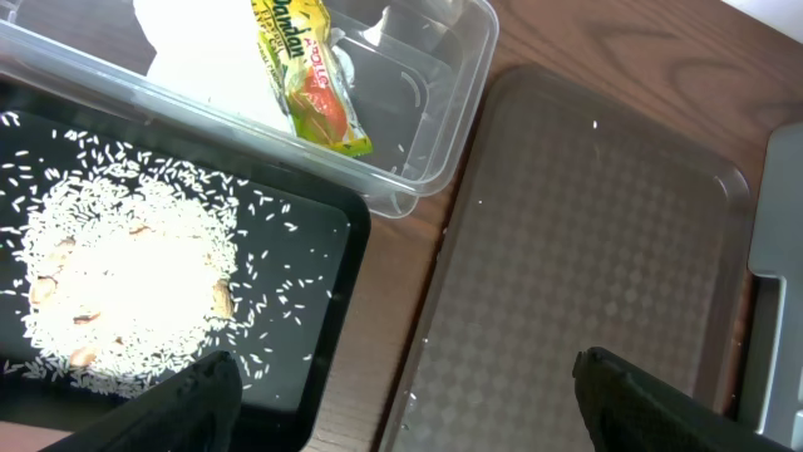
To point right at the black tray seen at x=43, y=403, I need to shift 23.3 centimetres to the left and 14.5 centimetres down.
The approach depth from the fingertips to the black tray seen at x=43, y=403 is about 11.3 centimetres.
